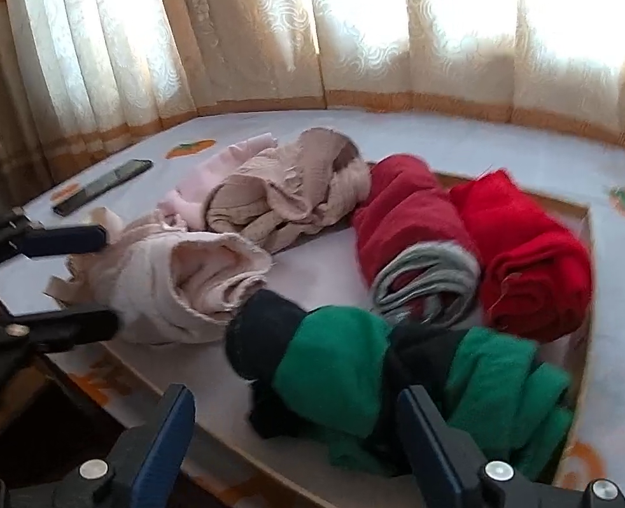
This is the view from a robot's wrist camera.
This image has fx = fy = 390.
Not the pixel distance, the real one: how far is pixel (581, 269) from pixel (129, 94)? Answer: 92.9 centimetres
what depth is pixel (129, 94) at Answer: 79.4 centimetres
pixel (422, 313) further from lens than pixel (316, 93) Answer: No
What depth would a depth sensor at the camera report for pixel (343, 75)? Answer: 58.6 centimetres
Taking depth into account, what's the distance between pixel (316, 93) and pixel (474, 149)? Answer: 32.6 centimetres
